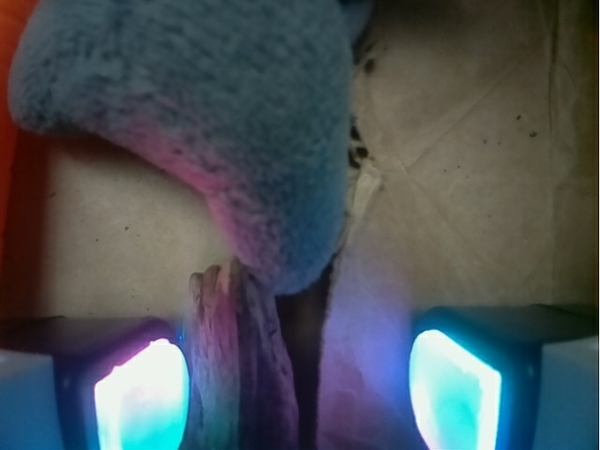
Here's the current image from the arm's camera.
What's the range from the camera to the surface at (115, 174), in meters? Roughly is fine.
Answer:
0.09 meters
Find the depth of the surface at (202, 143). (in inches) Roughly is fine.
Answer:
2 inches
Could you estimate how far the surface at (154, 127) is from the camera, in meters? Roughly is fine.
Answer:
0.05 meters
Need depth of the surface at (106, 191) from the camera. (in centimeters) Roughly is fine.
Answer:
9 centimeters
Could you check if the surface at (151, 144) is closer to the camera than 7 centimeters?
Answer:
yes
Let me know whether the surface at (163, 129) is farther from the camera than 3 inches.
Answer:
no
